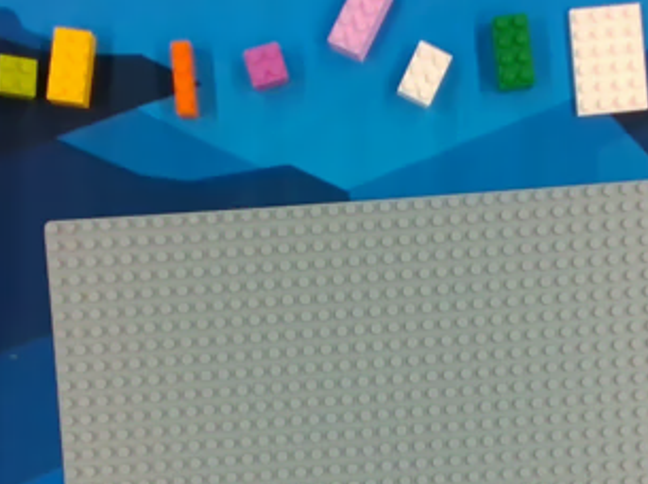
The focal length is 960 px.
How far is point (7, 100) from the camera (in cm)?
44.2
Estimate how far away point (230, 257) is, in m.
0.45
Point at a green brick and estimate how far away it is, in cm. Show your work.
Position in the image: (510, 35)
Opposite edges: (508, 15), (518, 89)
Apparent size = √((518 - 508)² + (89 - 15)²) = 75 px
Real size ≈ 3.4 cm
Depth = focal length × real size / apparent size = 960 × 3.4 / 75 = 43.5 cm
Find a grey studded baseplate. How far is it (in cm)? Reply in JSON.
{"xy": [430, 406], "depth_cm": 44.8}
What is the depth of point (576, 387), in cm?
44.9
